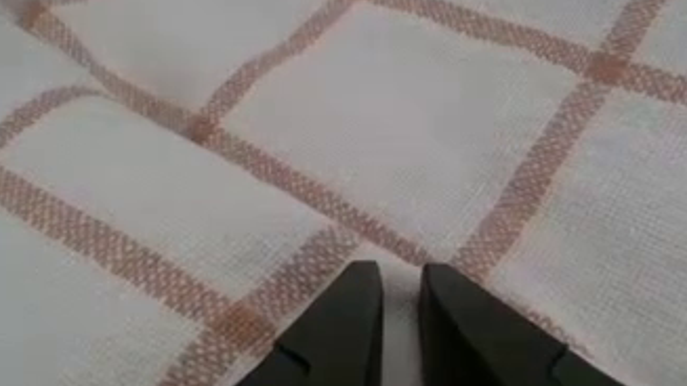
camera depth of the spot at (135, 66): 16.5 centimeters
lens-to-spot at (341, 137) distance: 13.9 centimeters
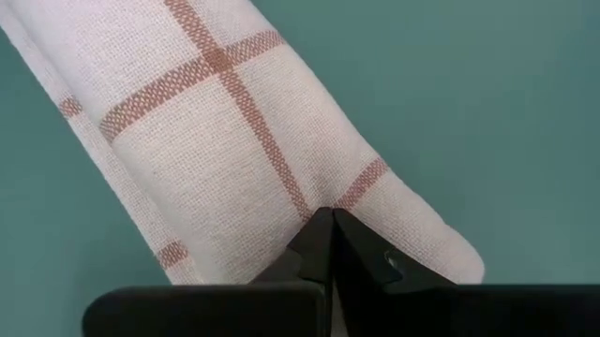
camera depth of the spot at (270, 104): 10.3 centimeters
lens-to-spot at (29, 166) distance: 10.3 centimeters
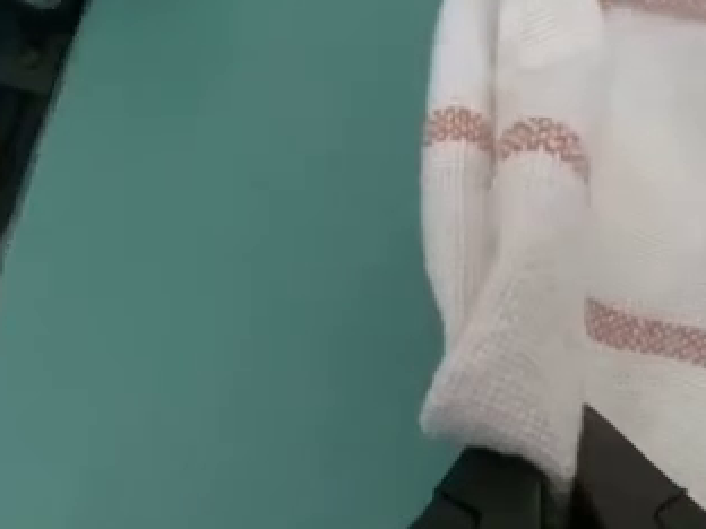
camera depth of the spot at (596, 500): 6.9 centimeters
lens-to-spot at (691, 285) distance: 14.7 centimeters
